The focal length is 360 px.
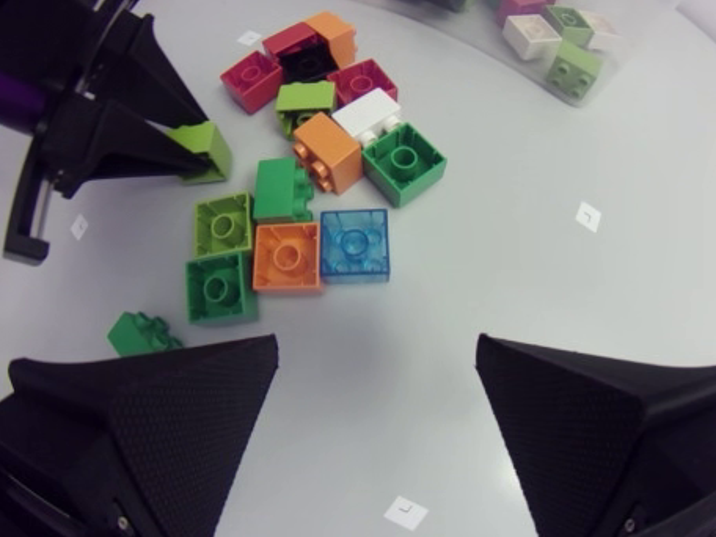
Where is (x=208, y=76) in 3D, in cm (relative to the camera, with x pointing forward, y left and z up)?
(22.9, 11.8, 14.5)

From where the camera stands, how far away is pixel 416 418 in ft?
0.531

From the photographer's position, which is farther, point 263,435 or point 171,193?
point 171,193

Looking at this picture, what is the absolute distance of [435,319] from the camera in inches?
6.82

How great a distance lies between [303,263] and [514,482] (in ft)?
0.512

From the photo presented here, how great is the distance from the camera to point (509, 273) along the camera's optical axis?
176mm

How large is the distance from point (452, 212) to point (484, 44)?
0.137 metres

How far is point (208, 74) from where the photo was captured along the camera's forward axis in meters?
0.230

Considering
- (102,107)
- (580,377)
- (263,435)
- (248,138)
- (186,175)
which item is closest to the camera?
(580,377)

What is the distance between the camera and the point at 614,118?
0.196 meters

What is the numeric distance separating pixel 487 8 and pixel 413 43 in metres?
0.063

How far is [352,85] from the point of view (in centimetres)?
19.0

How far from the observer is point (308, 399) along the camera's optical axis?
6.62 inches

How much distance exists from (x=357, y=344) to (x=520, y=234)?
105mm

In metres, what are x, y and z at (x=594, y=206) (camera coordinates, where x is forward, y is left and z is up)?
(0.181, -0.143, 0.037)

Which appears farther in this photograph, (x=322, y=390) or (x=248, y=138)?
(x=248, y=138)

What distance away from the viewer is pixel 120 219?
0.204 meters

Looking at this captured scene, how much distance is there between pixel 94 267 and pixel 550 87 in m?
0.338

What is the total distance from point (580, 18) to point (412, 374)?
0.218 m

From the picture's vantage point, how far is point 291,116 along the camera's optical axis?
18.6 centimetres

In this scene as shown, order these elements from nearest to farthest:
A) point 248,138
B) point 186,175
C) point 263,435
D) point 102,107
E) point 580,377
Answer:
point 580,377 → point 102,107 → point 263,435 → point 186,175 → point 248,138

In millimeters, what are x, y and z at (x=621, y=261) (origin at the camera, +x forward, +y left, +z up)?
(171, -156, 2)
